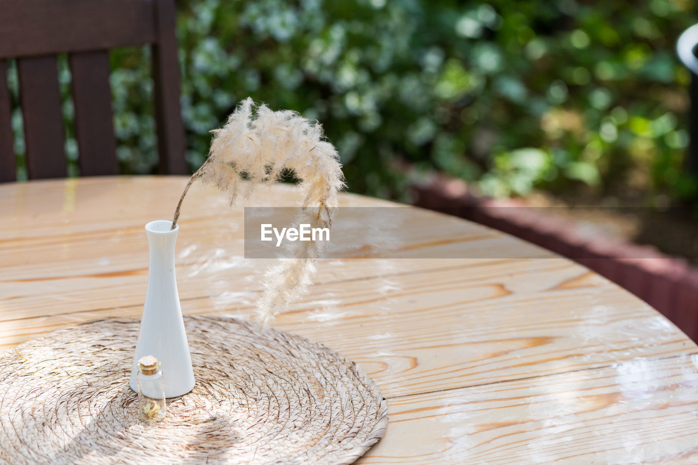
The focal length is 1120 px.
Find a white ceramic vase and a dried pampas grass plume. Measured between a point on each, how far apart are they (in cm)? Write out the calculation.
White ceramic vase: at (164, 315), depth ≈ 102.4 cm
Dried pampas grass plume: at (266, 163), depth ≈ 97.8 cm
Gap in the image plane ≈ 16.7 cm
Depth gap = 102.4 - 97.8 = 4.6 cm
Straight-line distance = sqrt(gap in the image plane^2 + depth gap^2) = sqrt(16.7^2 + 4.6^2) = 17.3 cm
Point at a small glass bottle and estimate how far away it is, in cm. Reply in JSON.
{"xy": [151, 390], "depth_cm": 100.5}
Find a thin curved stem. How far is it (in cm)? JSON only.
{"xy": [187, 190], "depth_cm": 101.9}
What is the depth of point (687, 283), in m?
2.126
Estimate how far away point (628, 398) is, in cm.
106.2
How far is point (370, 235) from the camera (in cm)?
143.9
